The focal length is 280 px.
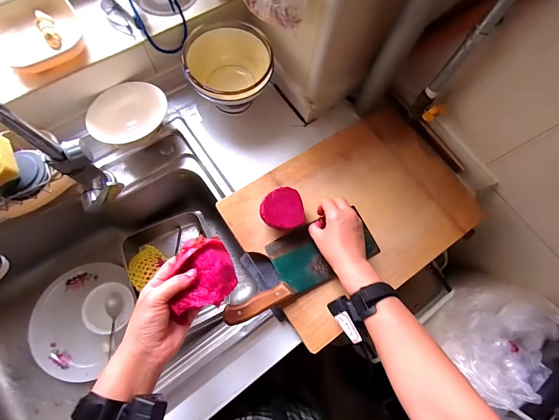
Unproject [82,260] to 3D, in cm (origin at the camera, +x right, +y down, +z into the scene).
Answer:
(-49.2, 12.5, 69.8)

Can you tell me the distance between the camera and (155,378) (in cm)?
33.0

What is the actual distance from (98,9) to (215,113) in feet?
0.868

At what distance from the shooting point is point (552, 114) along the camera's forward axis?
1.494ft

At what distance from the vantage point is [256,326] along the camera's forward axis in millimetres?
497

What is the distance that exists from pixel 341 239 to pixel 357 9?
374 millimetres

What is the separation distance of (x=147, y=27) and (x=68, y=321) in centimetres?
65.4

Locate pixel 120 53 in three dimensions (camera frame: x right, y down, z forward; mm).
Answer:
(-298, -292, 524)

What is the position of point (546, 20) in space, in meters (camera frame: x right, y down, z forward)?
(0.381, -0.271, 0.398)

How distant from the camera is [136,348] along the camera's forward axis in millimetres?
316

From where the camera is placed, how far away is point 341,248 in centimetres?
43.4

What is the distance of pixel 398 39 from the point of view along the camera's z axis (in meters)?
0.465

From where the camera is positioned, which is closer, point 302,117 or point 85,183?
point 85,183

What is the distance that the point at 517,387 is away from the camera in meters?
0.487

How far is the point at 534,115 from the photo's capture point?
482 mm

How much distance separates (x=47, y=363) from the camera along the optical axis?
1.965 ft

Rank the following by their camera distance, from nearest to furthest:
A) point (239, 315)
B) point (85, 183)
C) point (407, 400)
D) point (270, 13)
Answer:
point (407, 400) < point (270, 13) < point (239, 315) < point (85, 183)

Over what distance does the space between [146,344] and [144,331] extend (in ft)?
0.046

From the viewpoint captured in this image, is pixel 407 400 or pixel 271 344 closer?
pixel 407 400

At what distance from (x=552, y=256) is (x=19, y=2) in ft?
3.822

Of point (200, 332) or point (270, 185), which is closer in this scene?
point (270, 185)

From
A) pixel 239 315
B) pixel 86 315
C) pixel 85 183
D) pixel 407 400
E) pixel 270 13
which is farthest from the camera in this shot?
pixel 86 315

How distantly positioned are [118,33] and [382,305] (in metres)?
0.656
